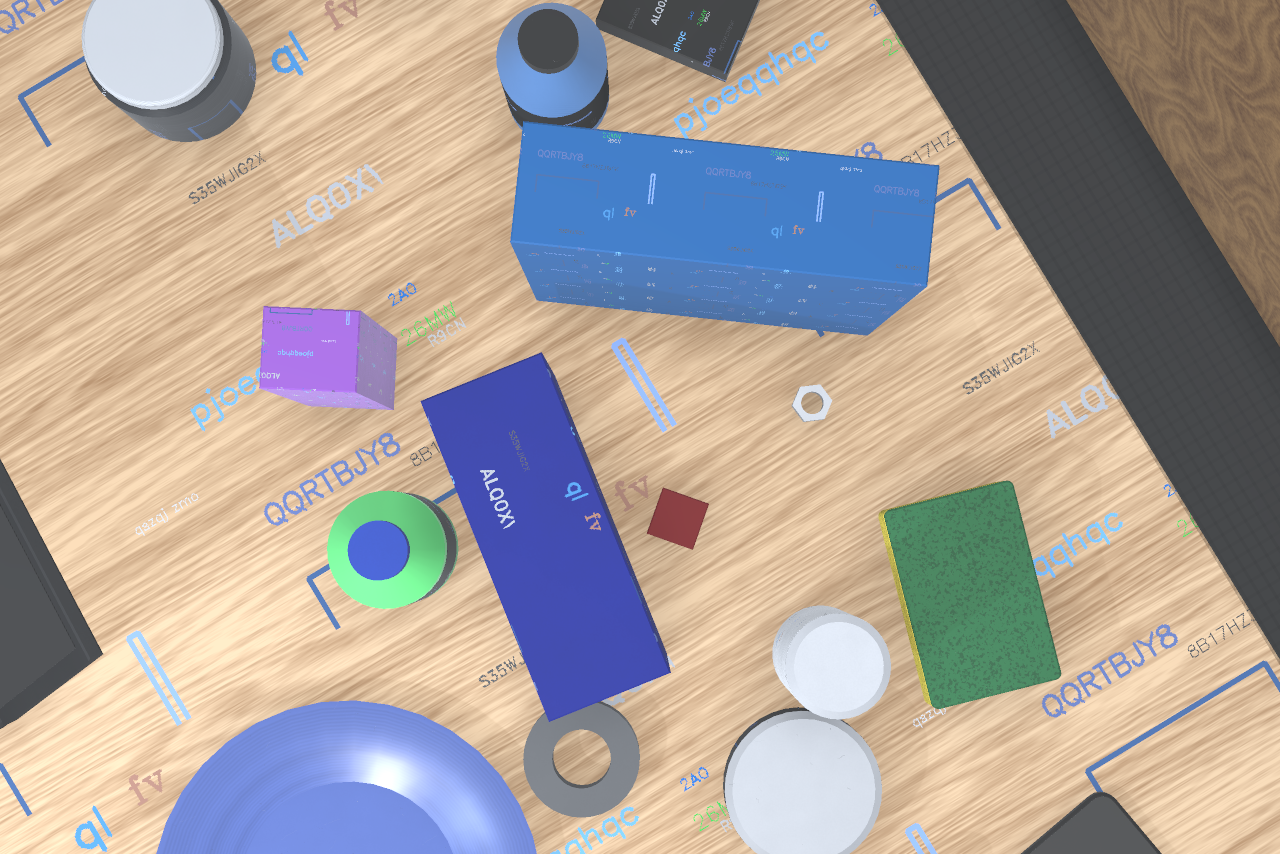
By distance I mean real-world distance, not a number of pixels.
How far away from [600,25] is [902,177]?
33.6cm

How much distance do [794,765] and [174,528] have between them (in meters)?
0.366

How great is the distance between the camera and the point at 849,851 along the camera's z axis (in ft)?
4.517

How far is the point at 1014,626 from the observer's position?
1.374m

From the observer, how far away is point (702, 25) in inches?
55.11

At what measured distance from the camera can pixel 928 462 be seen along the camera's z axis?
4.649 feet

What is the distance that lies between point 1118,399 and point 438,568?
394 mm

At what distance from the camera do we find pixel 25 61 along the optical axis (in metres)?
1.425

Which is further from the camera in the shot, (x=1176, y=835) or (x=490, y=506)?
(x=1176, y=835)

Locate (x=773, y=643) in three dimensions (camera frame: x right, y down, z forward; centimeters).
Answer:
(7.4, 12.0, 141.3)

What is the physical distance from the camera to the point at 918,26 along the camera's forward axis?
2.226m

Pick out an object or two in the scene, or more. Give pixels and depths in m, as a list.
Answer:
- box (547,536): 1.219 m
- can (802,785): 1.375 m

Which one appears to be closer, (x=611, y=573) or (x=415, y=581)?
(x=611, y=573)

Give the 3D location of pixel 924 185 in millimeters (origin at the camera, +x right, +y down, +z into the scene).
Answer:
(125, -106, 1125)

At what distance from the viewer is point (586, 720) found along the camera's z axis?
139.2 cm

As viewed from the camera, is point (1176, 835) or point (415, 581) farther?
point (1176, 835)

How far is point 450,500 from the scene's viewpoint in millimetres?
1416

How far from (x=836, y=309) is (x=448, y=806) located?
35.7 cm
